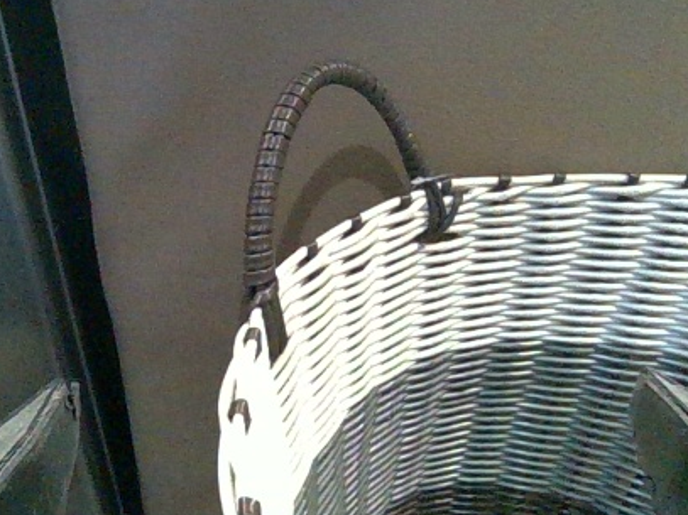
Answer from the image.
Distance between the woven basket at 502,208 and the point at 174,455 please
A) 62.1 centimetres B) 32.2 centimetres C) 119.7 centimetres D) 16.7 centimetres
B
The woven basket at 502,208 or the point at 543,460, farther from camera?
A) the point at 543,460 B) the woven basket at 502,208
A
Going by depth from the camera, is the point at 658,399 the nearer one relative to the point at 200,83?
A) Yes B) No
A
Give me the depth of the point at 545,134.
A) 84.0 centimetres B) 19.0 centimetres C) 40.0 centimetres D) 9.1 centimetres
C
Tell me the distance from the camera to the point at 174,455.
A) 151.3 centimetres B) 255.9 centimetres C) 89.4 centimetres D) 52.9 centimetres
D
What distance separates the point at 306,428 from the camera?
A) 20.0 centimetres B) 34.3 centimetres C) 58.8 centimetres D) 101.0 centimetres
B
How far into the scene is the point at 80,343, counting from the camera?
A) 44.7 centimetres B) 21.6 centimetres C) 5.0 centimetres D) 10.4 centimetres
A
